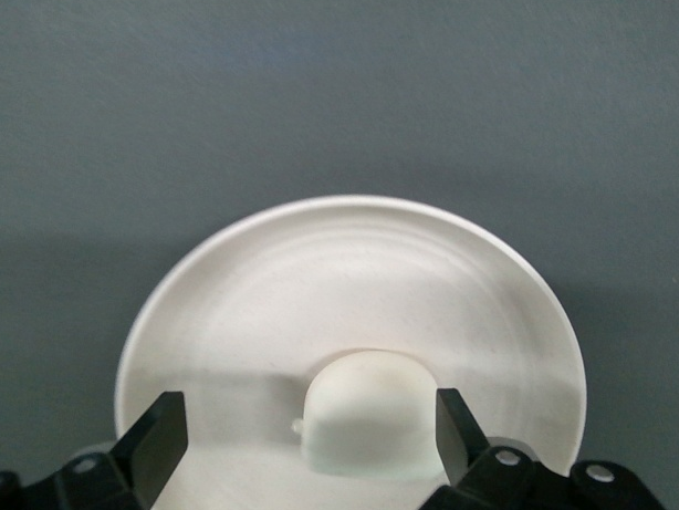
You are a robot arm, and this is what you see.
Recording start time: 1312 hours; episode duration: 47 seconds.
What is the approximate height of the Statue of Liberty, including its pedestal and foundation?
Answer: The Statue of Liberty stands approximately 93 metres tall from the ground to the tip of the torch.
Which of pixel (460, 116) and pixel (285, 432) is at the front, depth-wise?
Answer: pixel (460, 116)
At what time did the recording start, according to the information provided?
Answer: The recording started at 1312 hours.
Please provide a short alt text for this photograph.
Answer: A smooth, rounded white object rests in a round white dish on a dark grey surface, with two gripper fingers in the foreground.
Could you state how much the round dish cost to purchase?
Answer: The price of the dish cannot be determined from the photo.
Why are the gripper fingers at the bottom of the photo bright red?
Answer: They are black, not red.
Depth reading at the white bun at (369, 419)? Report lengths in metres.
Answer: 0.180
